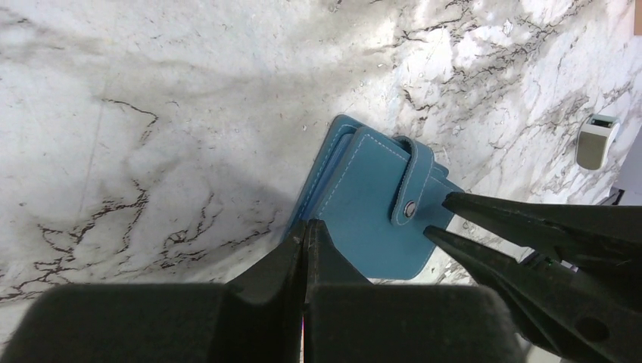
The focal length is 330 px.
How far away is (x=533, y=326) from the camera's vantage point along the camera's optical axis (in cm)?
16.2

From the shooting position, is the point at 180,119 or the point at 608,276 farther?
the point at 608,276

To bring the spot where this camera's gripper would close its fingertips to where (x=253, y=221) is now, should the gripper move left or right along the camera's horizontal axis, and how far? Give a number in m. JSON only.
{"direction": "left", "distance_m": 0.024}

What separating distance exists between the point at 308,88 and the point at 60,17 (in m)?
0.080

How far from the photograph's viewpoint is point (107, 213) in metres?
0.108

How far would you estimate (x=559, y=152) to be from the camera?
34.7 centimetres

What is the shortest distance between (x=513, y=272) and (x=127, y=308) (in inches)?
5.83

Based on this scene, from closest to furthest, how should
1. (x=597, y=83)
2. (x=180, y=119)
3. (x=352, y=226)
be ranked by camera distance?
(x=180, y=119) → (x=352, y=226) → (x=597, y=83)

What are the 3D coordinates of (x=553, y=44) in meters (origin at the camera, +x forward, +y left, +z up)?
(0.243, -0.172, 0.106)

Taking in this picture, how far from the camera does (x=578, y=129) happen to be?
35.2 cm

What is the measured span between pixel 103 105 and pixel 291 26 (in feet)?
0.222

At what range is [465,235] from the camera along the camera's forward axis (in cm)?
28.6

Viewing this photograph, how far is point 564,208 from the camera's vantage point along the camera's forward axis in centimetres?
14.1

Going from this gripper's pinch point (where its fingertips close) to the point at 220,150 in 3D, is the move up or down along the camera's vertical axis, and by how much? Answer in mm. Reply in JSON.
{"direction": "up", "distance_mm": 32}

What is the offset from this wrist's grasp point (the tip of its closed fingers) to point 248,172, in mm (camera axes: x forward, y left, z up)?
(-16, 23, 24)

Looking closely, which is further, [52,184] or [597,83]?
[597,83]

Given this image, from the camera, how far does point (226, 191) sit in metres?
0.131

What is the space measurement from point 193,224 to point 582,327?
15.0 centimetres

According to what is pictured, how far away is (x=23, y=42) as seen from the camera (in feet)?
0.266

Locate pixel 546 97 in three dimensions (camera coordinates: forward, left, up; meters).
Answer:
(0.274, -0.188, 0.074)

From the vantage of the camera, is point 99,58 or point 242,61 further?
point 242,61

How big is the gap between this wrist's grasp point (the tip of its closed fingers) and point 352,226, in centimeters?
2.9

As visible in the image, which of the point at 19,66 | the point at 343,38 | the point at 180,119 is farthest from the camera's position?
the point at 343,38

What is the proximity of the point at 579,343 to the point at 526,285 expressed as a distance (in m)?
0.038

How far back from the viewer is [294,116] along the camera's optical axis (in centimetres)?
13.6

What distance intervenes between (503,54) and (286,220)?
0.176m

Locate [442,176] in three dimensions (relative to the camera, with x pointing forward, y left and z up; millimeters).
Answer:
(200, -72, 6)
